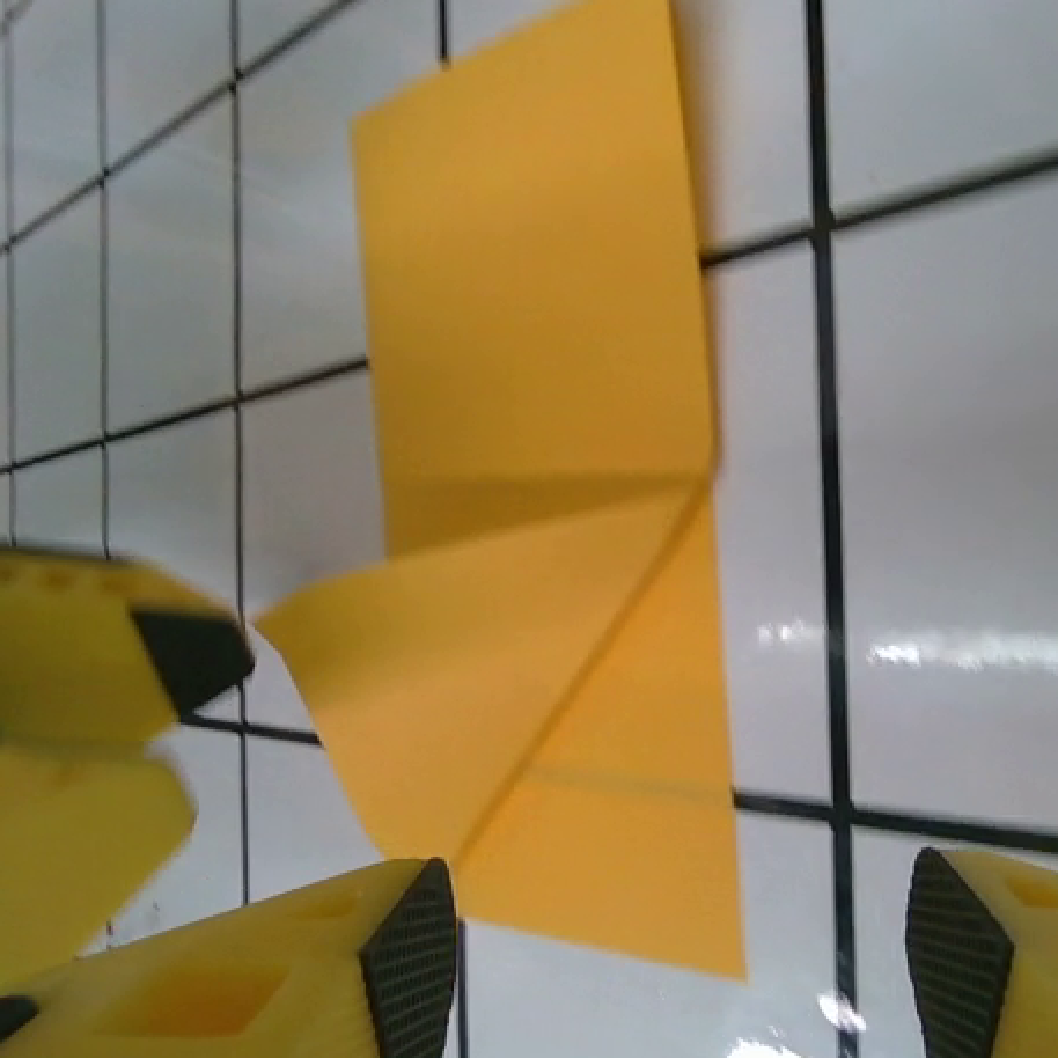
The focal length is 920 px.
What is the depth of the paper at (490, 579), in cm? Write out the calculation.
Actual size ≈ 20.0 cm
Endpoints: (463, 60), (508, 925)
Apparent size = √((508 - 463)² + (925 - 60)²) = 866 px
Distance from the camera = focal length × actual size / apparent size = 920 × 20.0 / 866 = 21.2 cm
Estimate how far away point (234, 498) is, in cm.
28.0
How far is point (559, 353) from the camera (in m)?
0.195
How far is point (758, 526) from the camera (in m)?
0.165
